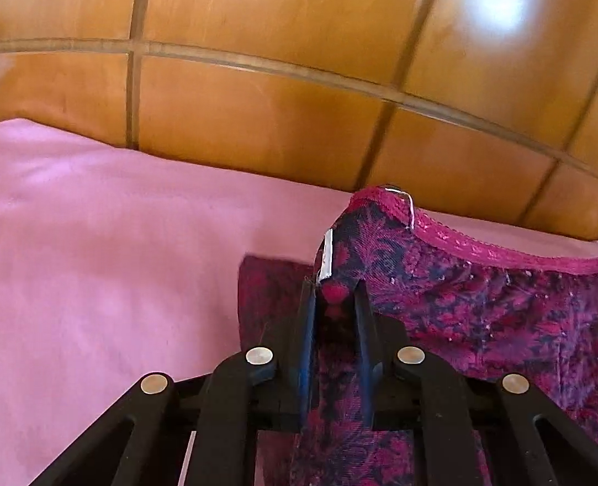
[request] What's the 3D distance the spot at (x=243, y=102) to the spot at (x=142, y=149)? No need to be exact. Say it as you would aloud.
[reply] Sixteen centimetres
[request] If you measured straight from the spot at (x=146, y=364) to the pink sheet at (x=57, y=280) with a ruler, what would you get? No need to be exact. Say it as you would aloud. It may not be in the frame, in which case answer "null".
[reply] Eleven centimetres
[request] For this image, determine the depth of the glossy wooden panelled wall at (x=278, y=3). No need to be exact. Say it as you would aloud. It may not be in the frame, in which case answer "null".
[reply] Thirty centimetres
